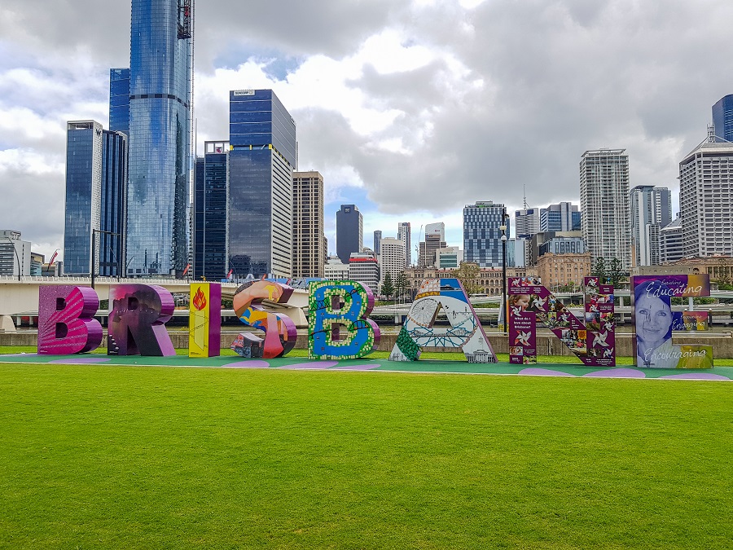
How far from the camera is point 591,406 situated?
12039 mm

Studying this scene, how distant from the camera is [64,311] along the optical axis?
26.3 metres

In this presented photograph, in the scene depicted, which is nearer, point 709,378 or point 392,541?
point 392,541

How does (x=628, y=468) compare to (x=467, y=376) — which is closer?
(x=628, y=468)

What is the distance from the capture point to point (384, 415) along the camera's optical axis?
11.1 metres

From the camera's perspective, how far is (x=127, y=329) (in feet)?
82.4

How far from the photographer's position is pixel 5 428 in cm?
1019

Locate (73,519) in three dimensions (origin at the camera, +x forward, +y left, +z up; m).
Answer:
(6.03, 3.30, -2.75)

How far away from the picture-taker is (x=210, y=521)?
5.95 meters

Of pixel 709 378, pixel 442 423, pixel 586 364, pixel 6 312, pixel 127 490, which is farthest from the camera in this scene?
pixel 6 312

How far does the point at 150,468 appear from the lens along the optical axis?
7.73 m

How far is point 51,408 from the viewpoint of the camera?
11992 mm

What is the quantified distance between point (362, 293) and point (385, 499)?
1692 cm

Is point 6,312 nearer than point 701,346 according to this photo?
No

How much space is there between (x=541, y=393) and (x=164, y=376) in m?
11.9

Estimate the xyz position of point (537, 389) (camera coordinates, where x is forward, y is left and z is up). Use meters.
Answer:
(14.38, -4.61, -3.09)

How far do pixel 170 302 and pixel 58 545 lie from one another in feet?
66.5

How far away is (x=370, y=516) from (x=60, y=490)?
4.08 metres

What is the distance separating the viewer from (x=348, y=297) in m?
23.2

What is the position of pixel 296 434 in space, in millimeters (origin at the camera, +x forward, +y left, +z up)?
(9516, 1253, -2839)

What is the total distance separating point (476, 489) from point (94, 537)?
442 cm

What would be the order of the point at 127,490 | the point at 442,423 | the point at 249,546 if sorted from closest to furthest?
the point at 249,546
the point at 127,490
the point at 442,423

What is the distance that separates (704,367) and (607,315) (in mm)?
3683
